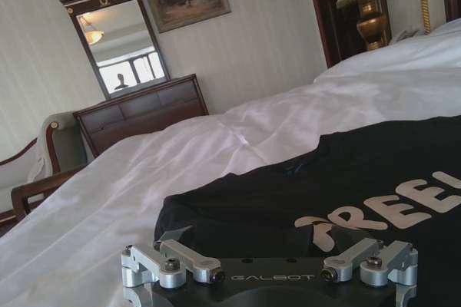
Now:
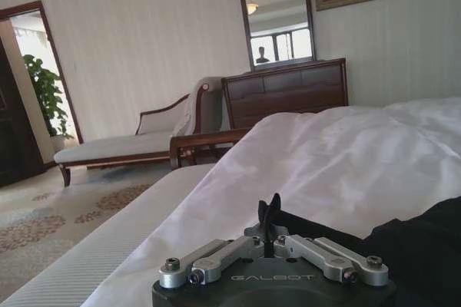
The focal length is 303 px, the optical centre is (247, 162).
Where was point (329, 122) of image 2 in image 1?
[169, 136]
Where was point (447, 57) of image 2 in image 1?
[281, 61]
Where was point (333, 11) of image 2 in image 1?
[175, 32]
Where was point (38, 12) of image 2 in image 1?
out of view
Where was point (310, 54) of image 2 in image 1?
[163, 75]
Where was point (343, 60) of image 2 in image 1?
[194, 75]
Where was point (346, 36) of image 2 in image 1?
[193, 54]
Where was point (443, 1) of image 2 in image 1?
[265, 16]
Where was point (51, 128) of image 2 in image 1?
out of view
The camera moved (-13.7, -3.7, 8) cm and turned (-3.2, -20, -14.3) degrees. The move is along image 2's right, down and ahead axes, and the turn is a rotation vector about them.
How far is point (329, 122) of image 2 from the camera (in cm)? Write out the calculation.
Same point in image 1: (169, 136)
Lens distortion: small
Without the rotation = (169, 136) rotated by (3.2, 20, 14.3) degrees = (286, 115)
Parallax in x = 286 − 329 = -43 px
Pixels from centre = 286 − 247 = 39 px
Depth = (focal length × move right − pixels from centre × move ahead) ÷ parallax = (303 × (-13.7) − 39 × 8) ÷ (-43) = (-4151.1 − 312) ÷ (-43) = -4463.1 ÷ (-43) = 103.8 cm
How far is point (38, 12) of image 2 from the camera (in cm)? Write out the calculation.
Same point in image 1: out of view, so can't triangulate
Estimated depth ≈ 362.8 cm
